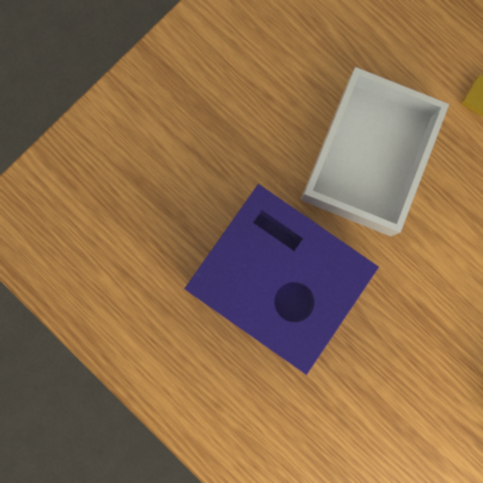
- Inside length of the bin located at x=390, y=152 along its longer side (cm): 10.0 centimeters
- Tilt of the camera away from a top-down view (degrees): 6 degrees
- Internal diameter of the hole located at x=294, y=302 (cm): 2.8 centimeters
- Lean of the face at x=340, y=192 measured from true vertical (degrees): 90 degrees
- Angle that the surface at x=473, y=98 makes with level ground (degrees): 0 degrees
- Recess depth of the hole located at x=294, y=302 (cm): 1.8 centimeters
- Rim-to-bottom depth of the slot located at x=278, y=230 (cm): 2.1 centimeters
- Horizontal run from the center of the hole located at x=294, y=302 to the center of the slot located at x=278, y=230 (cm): 5.1 centimeters
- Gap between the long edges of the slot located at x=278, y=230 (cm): 1.1 centimeters
